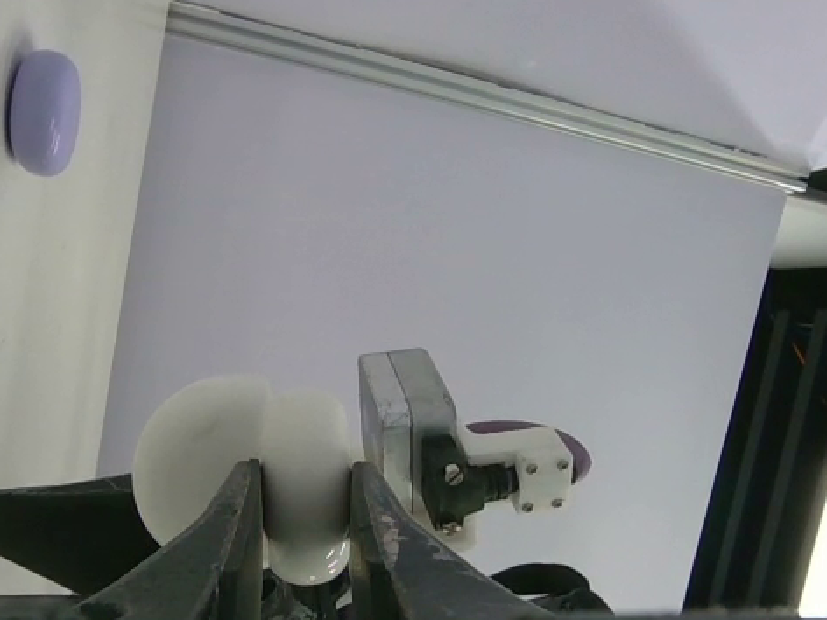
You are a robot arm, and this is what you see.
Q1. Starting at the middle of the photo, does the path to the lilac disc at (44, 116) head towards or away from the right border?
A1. away from

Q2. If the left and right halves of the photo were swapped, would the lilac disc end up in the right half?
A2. yes

